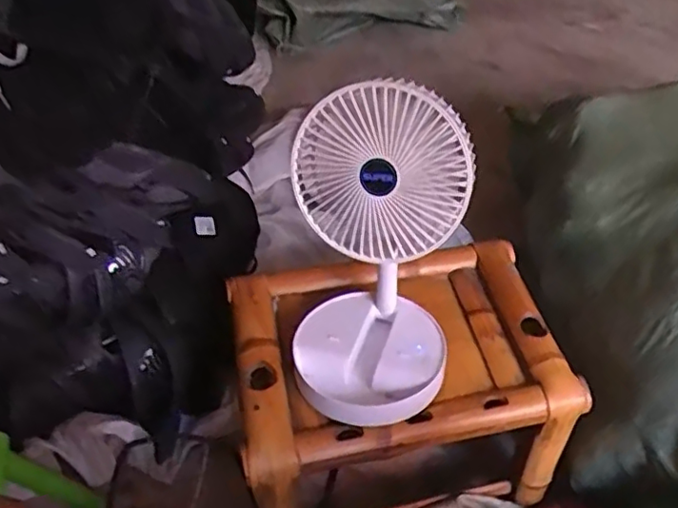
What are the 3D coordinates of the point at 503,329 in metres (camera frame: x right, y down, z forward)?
(0.199, 0.092, 0.751)

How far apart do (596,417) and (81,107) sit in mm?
644

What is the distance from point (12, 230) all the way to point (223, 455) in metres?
0.430

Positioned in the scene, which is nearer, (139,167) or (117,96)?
(117,96)

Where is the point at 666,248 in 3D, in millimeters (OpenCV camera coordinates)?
(398, -6, 743)

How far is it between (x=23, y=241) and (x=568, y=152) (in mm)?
796

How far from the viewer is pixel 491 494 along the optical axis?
79.0cm

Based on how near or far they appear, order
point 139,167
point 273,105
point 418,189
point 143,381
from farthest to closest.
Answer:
1. point 273,105
2. point 143,381
3. point 139,167
4. point 418,189

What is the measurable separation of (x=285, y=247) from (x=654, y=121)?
66.6 cm

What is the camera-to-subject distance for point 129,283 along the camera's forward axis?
85.7 centimetres

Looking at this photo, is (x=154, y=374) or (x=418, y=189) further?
(x=154, y=374)

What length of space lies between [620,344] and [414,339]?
0.813 feet

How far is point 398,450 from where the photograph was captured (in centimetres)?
63.8

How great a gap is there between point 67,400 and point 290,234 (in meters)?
0.497

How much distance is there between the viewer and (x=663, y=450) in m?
0.622

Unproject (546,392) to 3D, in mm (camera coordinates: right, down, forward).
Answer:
(220, 147, 658)

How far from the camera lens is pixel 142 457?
2.875 feet

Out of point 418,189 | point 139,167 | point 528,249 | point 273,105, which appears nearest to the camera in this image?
point 418,189

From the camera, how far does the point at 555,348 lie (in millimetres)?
696

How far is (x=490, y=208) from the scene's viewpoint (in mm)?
1320

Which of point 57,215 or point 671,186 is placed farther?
point 671,186

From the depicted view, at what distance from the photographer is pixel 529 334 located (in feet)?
2.354

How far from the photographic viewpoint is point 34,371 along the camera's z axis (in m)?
0.804
